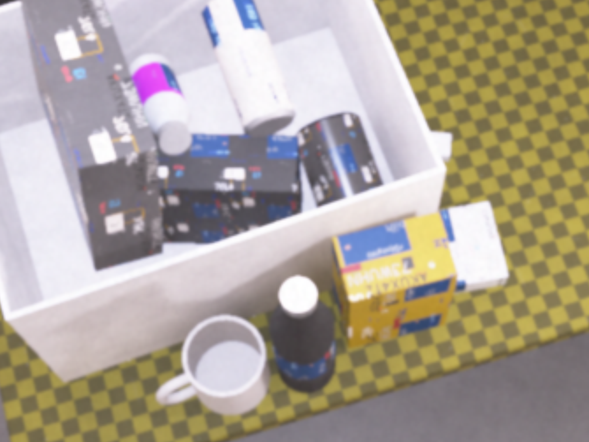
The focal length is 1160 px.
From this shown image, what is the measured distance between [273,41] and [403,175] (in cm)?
24.1

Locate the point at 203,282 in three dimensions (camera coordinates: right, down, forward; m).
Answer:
(-0.084, 0.057, 1.068)

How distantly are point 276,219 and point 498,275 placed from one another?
235 millimetres

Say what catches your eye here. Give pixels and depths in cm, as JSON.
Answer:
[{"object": "can", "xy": [338, 159], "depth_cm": 117.7}, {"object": "box", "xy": [475, 247], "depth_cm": 119.8}]

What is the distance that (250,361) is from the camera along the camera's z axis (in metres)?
1.187

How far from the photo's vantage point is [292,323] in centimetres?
100.2

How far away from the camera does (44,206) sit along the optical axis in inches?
49.64

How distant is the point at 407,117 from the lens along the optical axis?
3.559 feet

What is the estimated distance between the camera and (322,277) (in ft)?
3.842

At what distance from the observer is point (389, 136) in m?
1.198

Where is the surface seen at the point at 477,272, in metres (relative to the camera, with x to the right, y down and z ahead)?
(0.188, 0.052, 1.188)

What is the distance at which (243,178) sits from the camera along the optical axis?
3.614 feet

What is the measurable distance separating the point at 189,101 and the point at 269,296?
0.869ft

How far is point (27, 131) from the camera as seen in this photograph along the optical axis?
1296 millimetres
